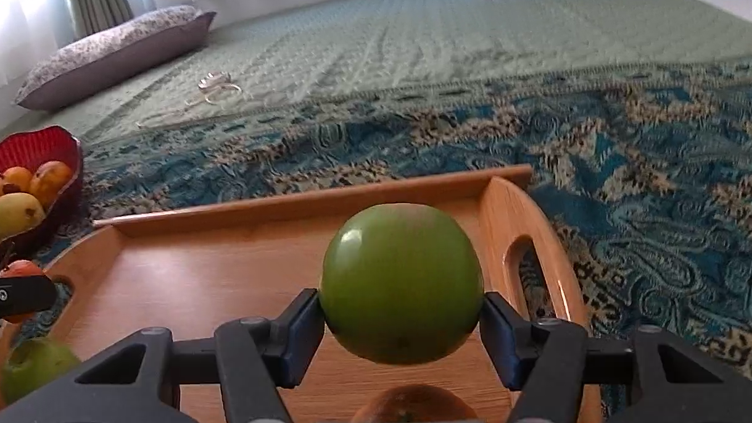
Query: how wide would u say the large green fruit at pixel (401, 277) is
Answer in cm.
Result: 4.4 cm
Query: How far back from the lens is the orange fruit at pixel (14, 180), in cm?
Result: 42.1 cm
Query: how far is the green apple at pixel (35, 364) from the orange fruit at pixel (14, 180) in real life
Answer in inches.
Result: 15.7 in
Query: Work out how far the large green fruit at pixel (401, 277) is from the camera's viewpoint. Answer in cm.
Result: 11.3 cm
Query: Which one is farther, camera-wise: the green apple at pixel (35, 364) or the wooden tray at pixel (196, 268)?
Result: the wooden tray
